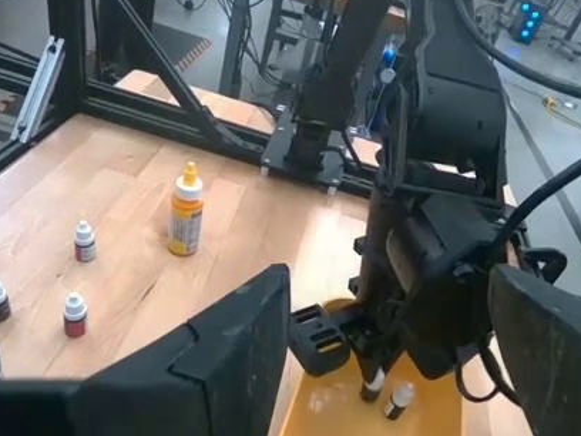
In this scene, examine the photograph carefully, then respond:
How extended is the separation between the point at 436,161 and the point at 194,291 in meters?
0.322

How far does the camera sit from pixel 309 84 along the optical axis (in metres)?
0.618

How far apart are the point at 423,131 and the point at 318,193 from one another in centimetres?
44.1

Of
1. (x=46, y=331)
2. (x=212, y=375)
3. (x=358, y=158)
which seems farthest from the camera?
(x=358, y=158)

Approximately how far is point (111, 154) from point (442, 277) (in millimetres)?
557

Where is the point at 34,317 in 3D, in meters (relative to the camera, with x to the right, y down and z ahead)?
(-0.237, 0.092, 0.454)

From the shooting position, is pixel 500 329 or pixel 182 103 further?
pixel 182 103

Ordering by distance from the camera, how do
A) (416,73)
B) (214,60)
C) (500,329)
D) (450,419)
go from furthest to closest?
1. (214,60)
2. (450,419)
3. (416,73)
4. (500,329)

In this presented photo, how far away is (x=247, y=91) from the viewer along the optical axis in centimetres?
253.1

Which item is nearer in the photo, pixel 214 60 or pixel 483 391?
pixel 483 391

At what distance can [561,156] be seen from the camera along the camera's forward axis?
131.12 inches

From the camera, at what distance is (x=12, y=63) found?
2.462 feet

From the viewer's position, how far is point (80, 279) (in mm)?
497

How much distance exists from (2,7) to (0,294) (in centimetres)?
303.6

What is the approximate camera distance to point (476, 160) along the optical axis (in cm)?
28.7

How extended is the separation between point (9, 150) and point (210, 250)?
11.63 inches

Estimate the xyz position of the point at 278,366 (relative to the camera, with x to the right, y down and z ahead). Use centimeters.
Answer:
(-0.2, 3.1, 9.8)

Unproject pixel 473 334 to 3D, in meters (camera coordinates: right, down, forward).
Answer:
(0.107, 0.068, 0.259)

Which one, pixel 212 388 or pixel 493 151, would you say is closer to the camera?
pixel 212 388

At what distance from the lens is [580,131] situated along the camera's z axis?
382.8cm

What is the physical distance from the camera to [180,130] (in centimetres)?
72.4

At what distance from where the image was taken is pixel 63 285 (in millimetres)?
486

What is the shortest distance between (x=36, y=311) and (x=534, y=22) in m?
5.572
